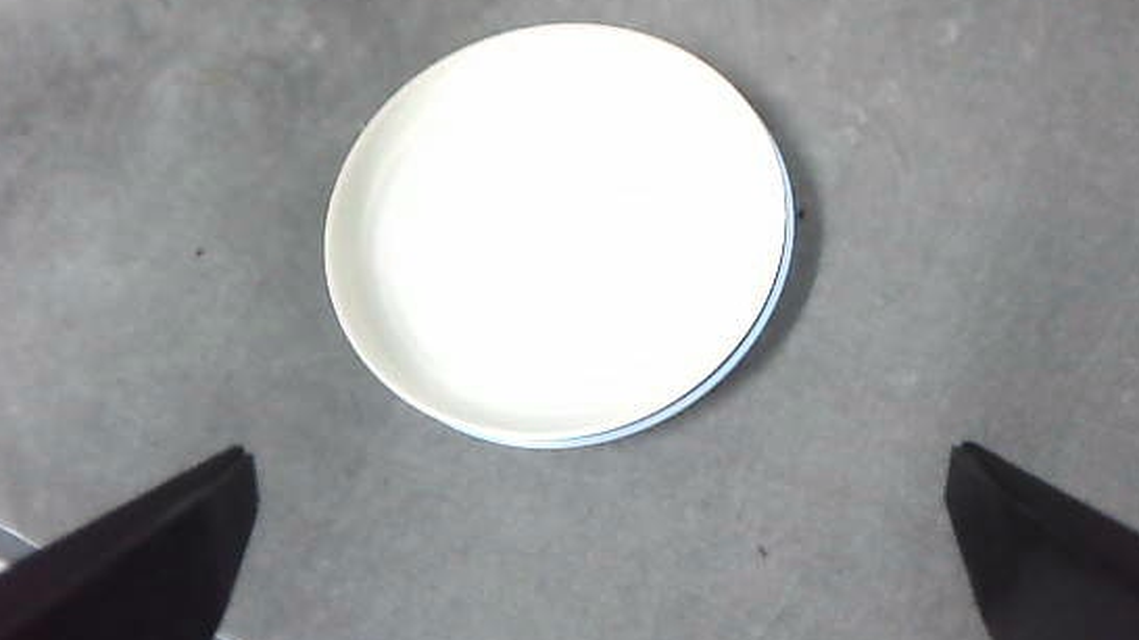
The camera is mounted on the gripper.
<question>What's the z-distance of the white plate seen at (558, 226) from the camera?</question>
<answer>Roughly 44.2 centimeters.</answer>
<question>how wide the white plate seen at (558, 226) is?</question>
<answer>Roughly 20.0 centimeters.</answer>
